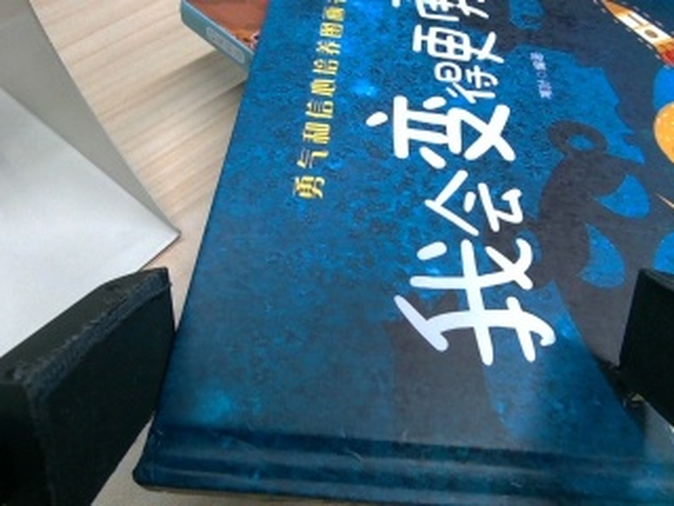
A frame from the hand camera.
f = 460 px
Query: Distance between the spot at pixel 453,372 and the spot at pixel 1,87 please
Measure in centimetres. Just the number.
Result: 19.9
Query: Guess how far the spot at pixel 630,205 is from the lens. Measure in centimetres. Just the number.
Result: 10.3
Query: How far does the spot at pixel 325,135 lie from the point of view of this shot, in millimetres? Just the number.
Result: 110
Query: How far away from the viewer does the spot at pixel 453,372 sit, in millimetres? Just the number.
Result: 81
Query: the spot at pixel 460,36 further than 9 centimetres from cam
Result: Yes
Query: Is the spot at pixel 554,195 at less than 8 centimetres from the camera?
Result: No
